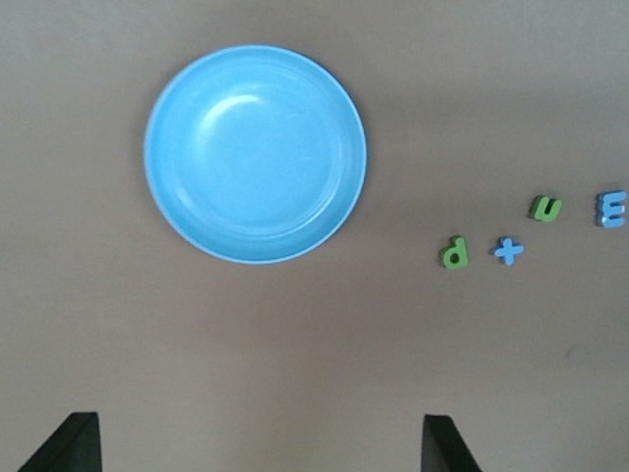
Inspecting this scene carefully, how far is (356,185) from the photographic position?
1.668 ft

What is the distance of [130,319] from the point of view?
56.0 centimetres

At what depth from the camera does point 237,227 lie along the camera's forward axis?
53.0 cm

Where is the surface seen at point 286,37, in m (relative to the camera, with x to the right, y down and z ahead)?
(-0.025, -0.178, 0.488)

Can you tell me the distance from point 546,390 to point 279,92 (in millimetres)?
452

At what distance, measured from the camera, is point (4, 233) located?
520mm

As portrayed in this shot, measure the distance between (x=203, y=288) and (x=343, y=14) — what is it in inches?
11.59

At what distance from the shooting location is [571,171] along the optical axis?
21.75 inches

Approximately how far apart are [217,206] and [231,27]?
6.42 inches

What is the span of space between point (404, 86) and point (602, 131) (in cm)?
20.5

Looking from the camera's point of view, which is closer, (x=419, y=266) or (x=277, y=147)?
(x=277, y=147)

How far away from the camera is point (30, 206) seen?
0.514 m

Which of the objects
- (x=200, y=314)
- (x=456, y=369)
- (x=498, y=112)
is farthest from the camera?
(x=456, y=369)

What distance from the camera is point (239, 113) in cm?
49.9

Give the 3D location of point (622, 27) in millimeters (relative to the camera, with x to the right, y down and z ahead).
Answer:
(285, -193, 513)

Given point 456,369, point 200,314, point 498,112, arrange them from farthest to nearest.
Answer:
1. point 456,369
2. point 200,314
3. point 498,112

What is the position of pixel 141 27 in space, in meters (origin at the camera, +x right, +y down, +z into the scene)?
(-0.152, -0.183, 0.474)

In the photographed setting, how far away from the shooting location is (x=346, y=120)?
19.56 inches

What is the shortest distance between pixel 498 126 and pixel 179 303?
36.2cm

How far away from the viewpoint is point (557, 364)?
2.049ft

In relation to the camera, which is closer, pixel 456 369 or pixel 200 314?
pixel 200 314

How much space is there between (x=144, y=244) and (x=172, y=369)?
14.5cm

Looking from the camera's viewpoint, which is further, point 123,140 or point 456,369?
point 456,369
